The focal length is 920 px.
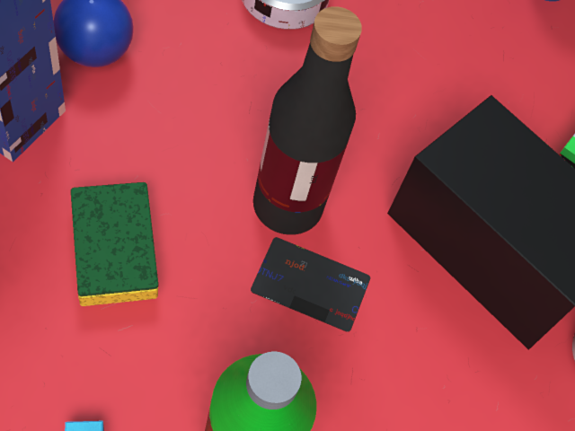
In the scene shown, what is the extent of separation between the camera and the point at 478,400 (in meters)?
0.715

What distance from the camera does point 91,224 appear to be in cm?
71.4

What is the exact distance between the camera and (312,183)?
2.257 feet

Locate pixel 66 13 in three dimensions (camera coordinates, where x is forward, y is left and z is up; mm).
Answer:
(763, 182, 166)

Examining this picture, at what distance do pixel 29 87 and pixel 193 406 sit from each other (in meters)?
0.272

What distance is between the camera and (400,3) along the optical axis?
2.940 ft

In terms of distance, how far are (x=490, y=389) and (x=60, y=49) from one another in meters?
0.466

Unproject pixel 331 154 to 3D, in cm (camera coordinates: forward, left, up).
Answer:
(65.8, -3.2, 4.3)

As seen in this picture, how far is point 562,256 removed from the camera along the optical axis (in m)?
0.676

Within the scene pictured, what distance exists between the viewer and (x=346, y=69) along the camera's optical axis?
1.955 ft

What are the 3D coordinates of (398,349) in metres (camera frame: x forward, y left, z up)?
(0.726, -0.087, -0.106)

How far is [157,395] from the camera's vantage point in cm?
68.4

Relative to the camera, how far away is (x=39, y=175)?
75.6 centimetres

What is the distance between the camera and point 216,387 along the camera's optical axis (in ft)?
1.851

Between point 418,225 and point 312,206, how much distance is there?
0.095 metres

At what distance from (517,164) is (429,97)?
162 millimetres
